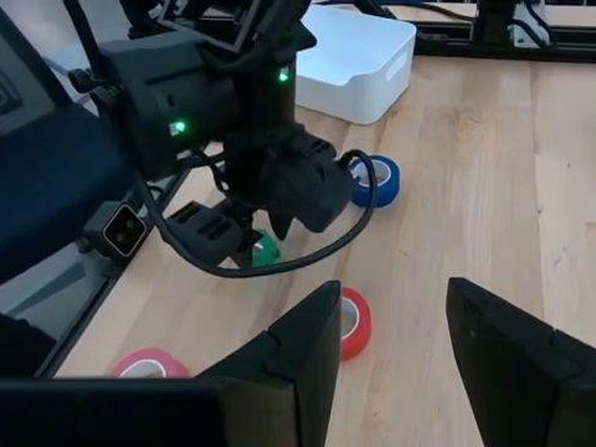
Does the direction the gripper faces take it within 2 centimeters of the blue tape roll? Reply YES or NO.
NO.

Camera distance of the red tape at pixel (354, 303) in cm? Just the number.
35.2

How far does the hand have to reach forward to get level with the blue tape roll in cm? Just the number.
35.0

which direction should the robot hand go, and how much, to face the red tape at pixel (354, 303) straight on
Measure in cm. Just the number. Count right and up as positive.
-1.1, -13.1

